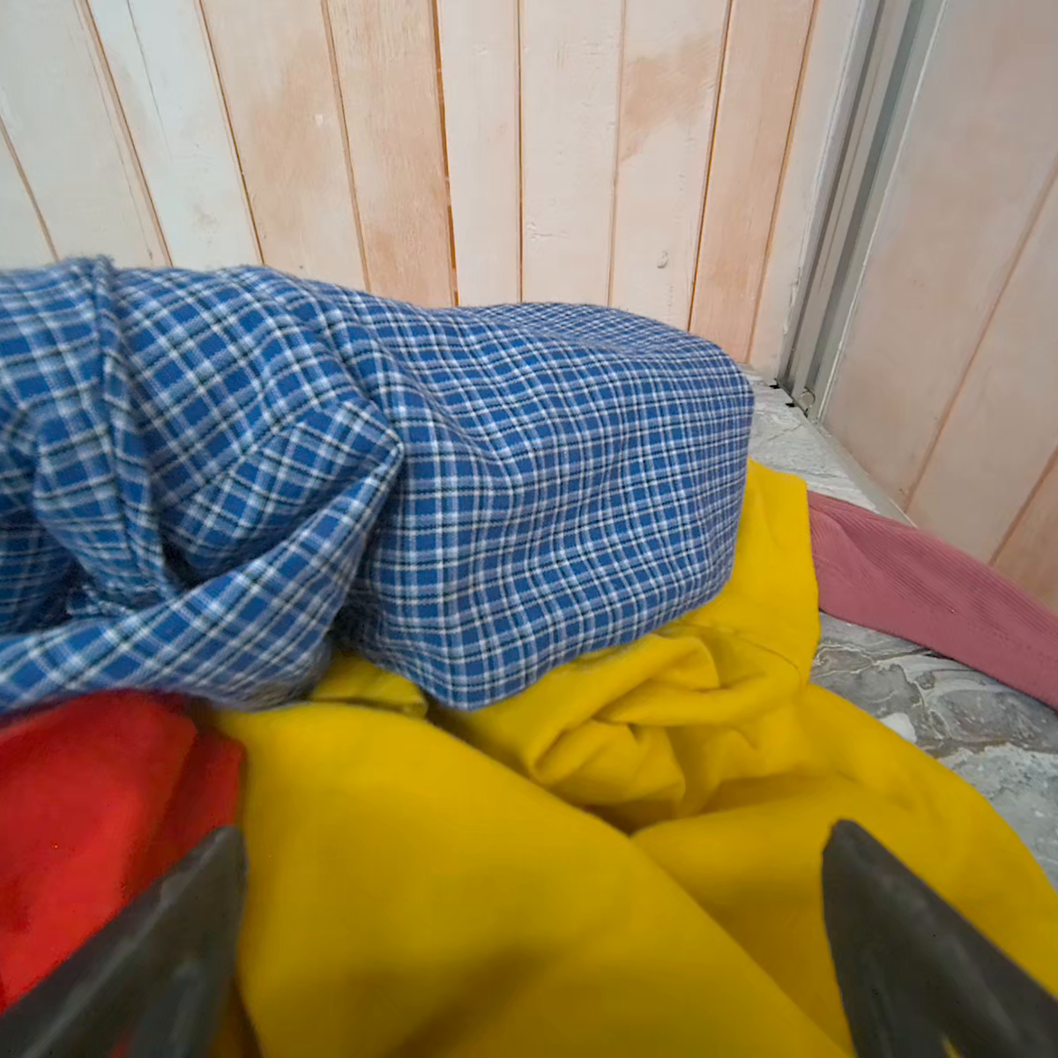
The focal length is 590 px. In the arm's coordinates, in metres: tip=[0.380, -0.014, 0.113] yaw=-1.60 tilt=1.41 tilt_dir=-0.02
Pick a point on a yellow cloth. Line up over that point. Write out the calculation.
Yellow cloth: pixel (458, 920)
Spot straight below the gripper: (527, 922)
Error right in the picture ≈ -0.012 m
Error up in the picture ≈ 0.001 m
Picture right, in the arm's axes = (cos(yaw), sin(yaw)) = (cos(-1.60), sin(-1.60)) = (-0.029, -1.000)
Picture up, in the arm's axes = (-sin(yaw), cos(yaw)) = (1.000, -0.029)
Move = error right × picture right + error up × picture up = -0.012 × (-0.029, -1.000) + 0.001 × (1.000, -0.029) = (0.001, 0.012) m
Goal = tip + move = (0.380, -0.014) + (0.001, 0.012) = (0.381, -0.002) m
Distance to move = √(0.001² + 0.012²) = 0.012 m
Lined up before moving (within 0.02 m)? 0.012 < 0.02, so yes
